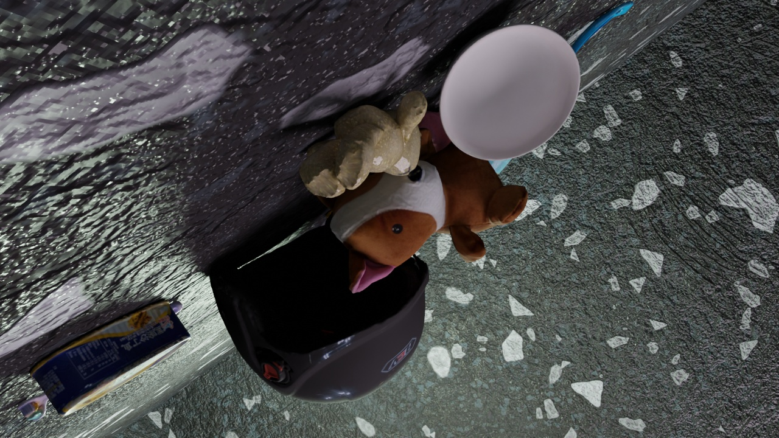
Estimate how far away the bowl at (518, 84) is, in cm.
47.8
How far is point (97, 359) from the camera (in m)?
0.597
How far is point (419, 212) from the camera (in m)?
0.467
